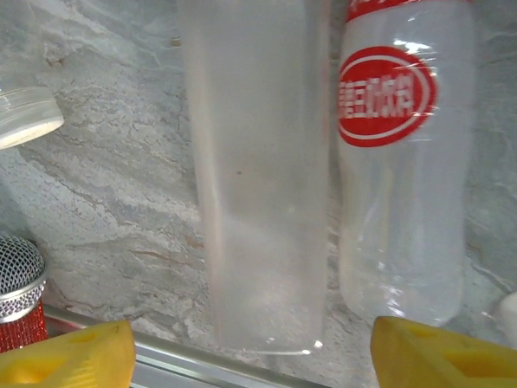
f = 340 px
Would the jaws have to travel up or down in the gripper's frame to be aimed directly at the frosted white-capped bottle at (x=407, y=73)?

up

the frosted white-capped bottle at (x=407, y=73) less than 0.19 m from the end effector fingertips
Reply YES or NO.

YES

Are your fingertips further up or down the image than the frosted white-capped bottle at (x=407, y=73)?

down

